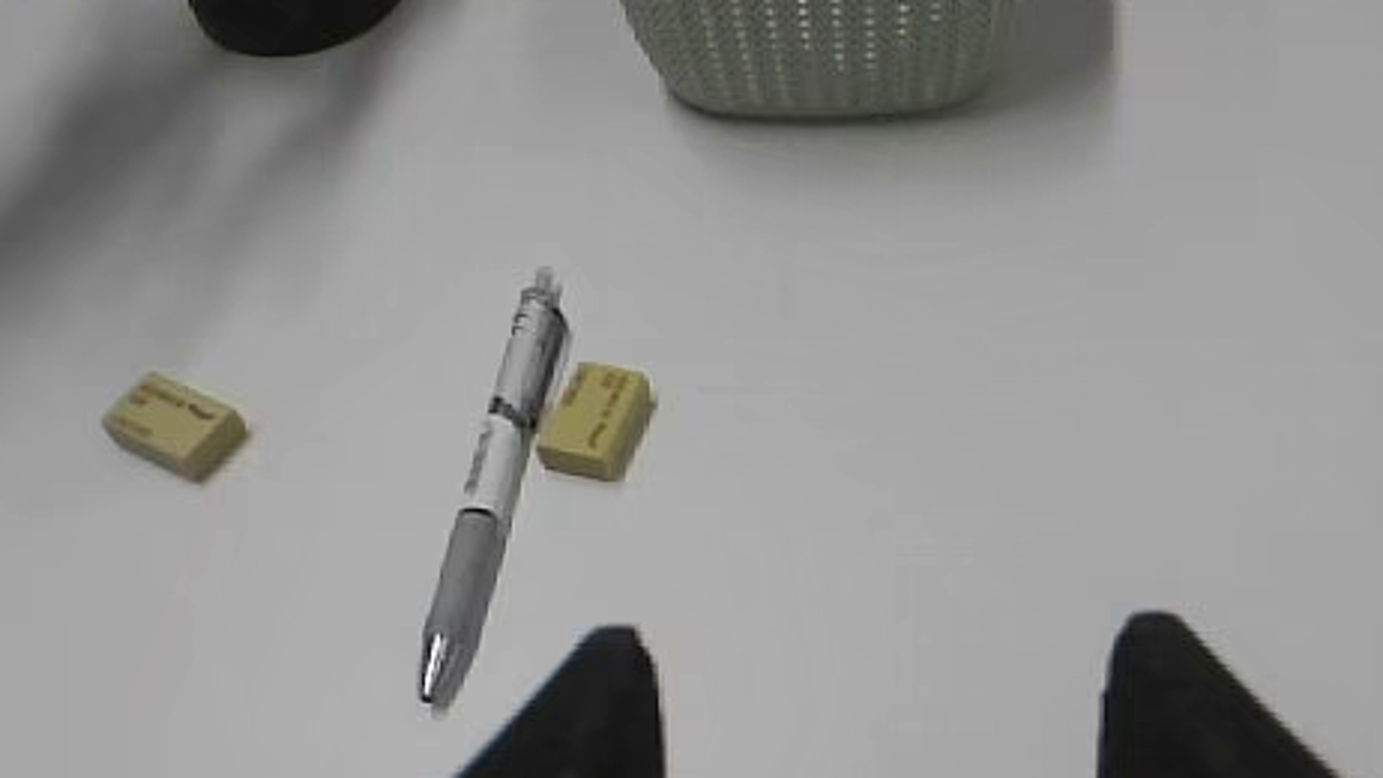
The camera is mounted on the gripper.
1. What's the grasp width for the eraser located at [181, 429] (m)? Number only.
0.02
